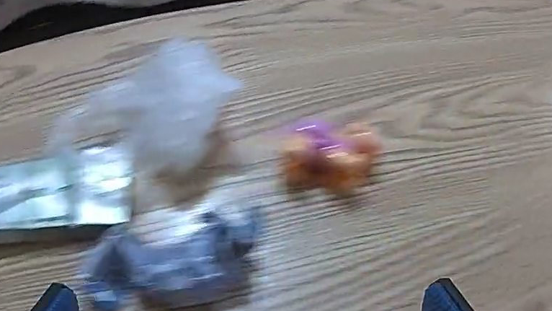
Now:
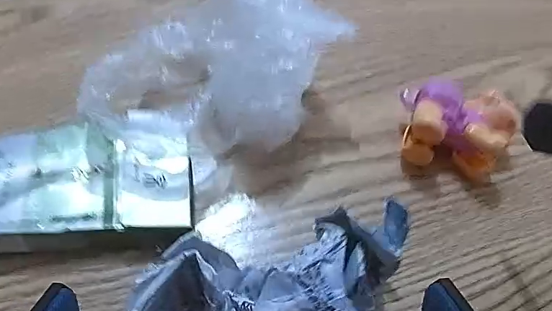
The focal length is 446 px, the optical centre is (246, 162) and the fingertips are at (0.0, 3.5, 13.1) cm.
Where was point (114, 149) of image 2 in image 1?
[75, 174]
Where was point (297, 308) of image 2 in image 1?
[174, 268]
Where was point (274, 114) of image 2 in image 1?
[180, 149]
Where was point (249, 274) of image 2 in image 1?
[148, 249]
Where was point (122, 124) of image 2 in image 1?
[81, 157]
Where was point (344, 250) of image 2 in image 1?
[212, 235]
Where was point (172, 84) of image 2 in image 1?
[117, 129]
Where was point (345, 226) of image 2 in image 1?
[217, 220]
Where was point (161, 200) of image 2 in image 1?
[106, 206]
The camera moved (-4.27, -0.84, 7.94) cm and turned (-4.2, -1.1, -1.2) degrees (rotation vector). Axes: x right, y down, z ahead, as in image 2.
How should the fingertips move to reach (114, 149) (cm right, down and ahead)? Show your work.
In image 1: (75, 174)
Lens distortion: too large to triangulate
Estimated depth ≈ 17.9 cm
Right of the camera = (x - centre x) · depth / focal length = (114 - 246) · 17.9 / 446 = -5.3 cm
Down from the camera = (y - centre y) · depth / focal length = (149 - 162) · 17.9 / 446 = -0.5 cm
Offset = (right, down, depth) - fingertips = (-5.3, -0.5, 17.9) - (0.0, 3.5, 13.1) = (-5.3, -4.0, 4.8) cm
Between the fingers? no
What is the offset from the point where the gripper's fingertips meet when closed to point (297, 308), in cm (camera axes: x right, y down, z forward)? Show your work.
In image 1: (174, 268)
Lens distortion: small
Without the rotation = (174, 268) rotated by (4.2, 1.1, 1.2) degrees = (182, 232)
Parallax in x = 182 - 297 = -115 px
Pixels from centre = 182 - 246 = -64 px
Depth = (focal length · move right - pixels from centre · move ahead) / parallax = (446 · (-4.27) - (-64) · 7.94) / (-115) = (-1904.42 - (-508.16)) / (-115) = -1396.26 / (-115) = 12.1 cm
Right of the camera ≈ 1.5 cm
Down from the camera ≈ 4.1 cm
Offset = (right, down, depth) - fingertips = (1.5, 4.1, 12.1) - (0.0, 3.5, 13.1) = (1.5, 0.6, -1.0) cm
Between the fingers? yes
